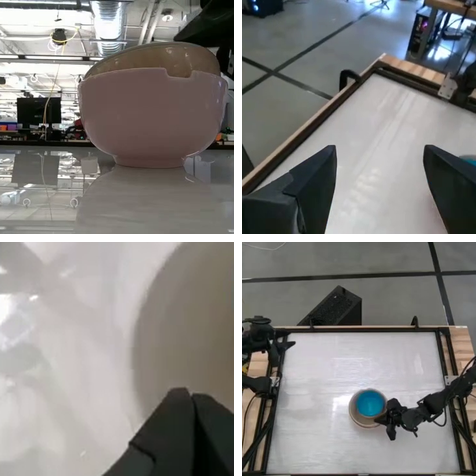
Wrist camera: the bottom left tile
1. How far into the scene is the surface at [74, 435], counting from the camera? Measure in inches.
12.3 in.
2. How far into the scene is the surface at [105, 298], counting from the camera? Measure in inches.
14.7 in.
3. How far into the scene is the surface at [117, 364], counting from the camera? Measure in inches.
12.7 in.
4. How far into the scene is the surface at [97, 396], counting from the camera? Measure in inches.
12.5 in.
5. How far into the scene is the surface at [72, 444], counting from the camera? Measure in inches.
12.1 in.
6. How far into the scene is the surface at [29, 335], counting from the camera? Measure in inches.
16.3 in.
